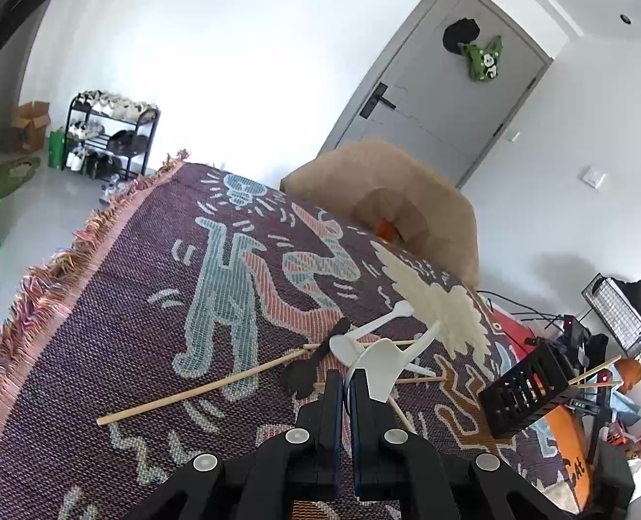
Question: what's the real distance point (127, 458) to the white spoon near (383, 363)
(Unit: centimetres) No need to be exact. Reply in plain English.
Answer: Just about 17 centimetres.

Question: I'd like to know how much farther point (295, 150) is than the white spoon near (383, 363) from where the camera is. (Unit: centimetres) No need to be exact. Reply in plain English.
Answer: Depth difference is 150 centimetres.

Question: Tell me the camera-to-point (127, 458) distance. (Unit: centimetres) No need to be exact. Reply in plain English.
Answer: 12 centimetres.

